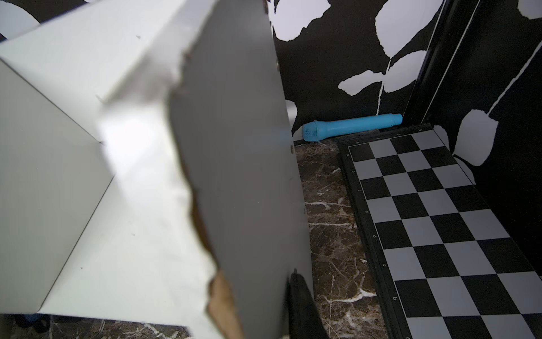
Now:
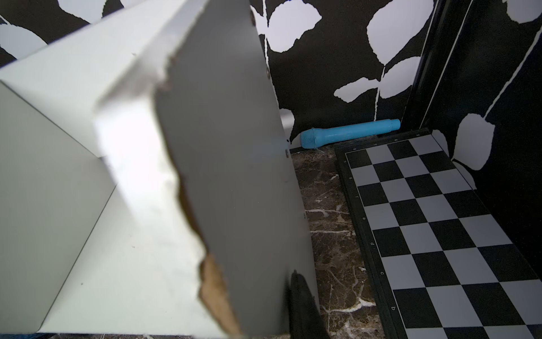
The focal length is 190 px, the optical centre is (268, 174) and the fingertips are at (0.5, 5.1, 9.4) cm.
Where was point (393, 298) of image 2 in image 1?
[395, 288]
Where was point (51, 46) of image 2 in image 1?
[47, 24]
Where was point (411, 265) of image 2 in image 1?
[412, 257]
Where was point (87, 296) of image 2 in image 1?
[86, 281]
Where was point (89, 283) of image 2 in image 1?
[88, 268]
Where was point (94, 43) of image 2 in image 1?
[94, 23]
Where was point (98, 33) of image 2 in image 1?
[98, 13]
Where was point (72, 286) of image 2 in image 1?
[72, 270]
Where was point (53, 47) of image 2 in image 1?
[49, 25]
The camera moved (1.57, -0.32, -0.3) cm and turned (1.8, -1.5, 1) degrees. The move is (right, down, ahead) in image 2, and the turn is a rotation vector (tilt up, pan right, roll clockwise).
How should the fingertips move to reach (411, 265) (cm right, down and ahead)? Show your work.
Match in image 1: (412, 257)
Lens distortion: small
With the camera's turn undone = (412, 257) rotated by (-1.8, 1.5, -1) degrees = (424, 263)
Parallax in x = 424 - 411 = 13 px
Pixels from centre = 424 - 268 = 156 px
Depth = (focal length * move right - pixels from centre * move ahead) / parallax = (190 * 1.57 - 156 * (-0.3)) / 13 = (298.3 - (-46.8)) / 13 = 345.1 / 13 = 26.5 cm
Right of the camera ≈ 20.0 cm
Down from the camera ≈ 11.9 cm
From the fingertips = (right, down, depth) - fingertips = (20.0, 11.9, 26.5) - (0.5, 5.1, 9.4) = (19.5, 6.8, 17.1) cm
Between the fingers? no
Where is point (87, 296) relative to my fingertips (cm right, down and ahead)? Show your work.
Match in image 1: (86, 281)
Lens distortion: small
With the camera's turn undone = (86, 281) rotated by (-1.8, 1.5, -1) degrees = (94, 289)
Parallax in x = 94 - 87 = 7 px, too small to triangulate
Depth by eye ≈ 16.0 cm
Right of the camera ≈ -15.3 cm
Down from the camera ≈ 9.6 cm
From the fingertips = (right, down, depth) - fingertips = (-15.3, 9.6, 16.0) - (0.5, 5.1, 9.4) = (-15.8, 4.5, 6.6) cm
Between the fingers? no
